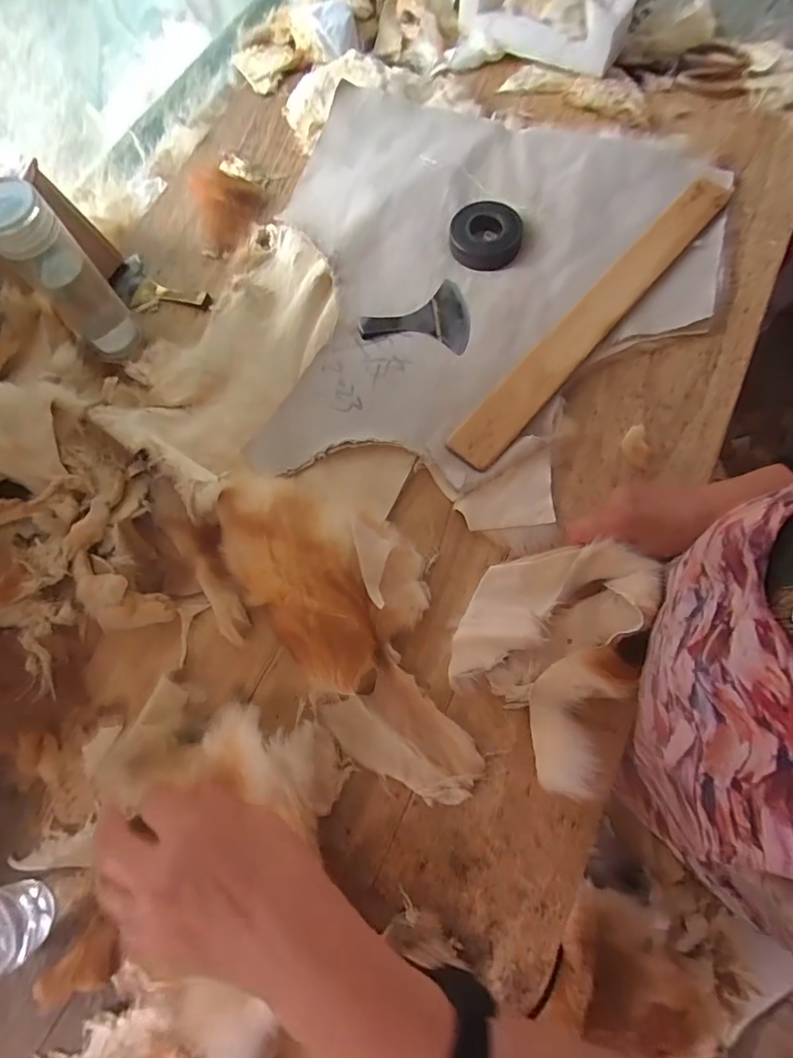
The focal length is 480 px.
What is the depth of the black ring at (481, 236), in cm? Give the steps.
Edges: (448, 236), (523, 236)
Physical size ~ 9.3 cm
Size in pixels = 523 - 448 = 75 px
Depth = focal length * physical size / size in pixels = 480 * 9.3 / 75 = 59.5 cm
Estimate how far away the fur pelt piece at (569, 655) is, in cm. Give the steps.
Edges: (606, 541), (545, 791)
Physical size ~ 22.9 cm
Size in pixels = sqrt((606 - 545)**2 + (791 - 541)**2) = 257 px
Depth = focal length * physical size / size in pixels = 480 * 22.9 / 257 = 42.8 cm
